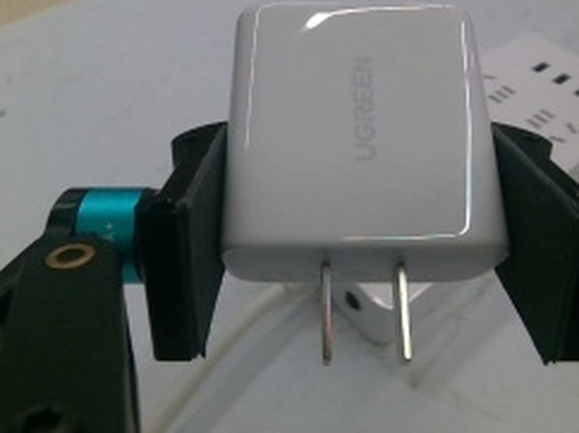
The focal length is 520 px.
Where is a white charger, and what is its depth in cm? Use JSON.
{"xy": [362, 199], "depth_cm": 7.7}
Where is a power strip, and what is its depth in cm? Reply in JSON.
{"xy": [556, 96], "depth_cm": 28.9}
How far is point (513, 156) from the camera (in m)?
0.079
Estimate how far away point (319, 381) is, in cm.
20.6
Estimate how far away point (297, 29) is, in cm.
8.9
